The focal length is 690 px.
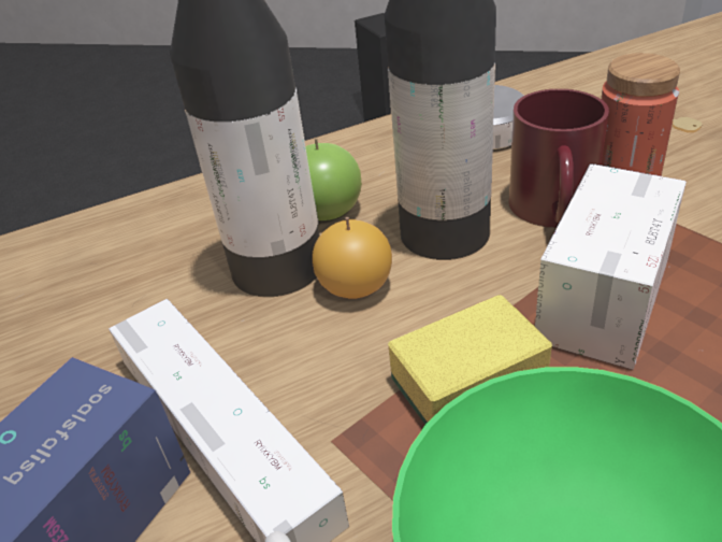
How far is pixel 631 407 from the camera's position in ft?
1.23

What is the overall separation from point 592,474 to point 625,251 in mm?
139

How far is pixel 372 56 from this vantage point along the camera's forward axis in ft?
7.33

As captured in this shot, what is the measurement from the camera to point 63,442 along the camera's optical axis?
1.155ft

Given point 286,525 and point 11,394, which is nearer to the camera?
point 286,525

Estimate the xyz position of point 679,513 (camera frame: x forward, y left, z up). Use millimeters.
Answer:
(353, -165, -125)

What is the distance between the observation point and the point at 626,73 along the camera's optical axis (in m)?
0.54

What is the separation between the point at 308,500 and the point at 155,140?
236.8 cm

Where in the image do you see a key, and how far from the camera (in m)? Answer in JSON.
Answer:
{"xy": [687, 125], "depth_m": 0.680}

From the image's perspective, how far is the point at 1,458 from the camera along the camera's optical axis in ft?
1.14

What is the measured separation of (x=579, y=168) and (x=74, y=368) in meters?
0.39

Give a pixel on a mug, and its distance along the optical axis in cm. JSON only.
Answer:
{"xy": [553, 151], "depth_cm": 53.1}

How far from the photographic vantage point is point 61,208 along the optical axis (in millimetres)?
2235

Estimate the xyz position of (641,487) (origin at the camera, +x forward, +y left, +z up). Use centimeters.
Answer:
(36.9, -15.2, -11.7)

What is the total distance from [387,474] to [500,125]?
38.0 centimetres

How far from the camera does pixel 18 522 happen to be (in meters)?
0.32

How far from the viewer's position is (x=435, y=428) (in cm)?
36.2
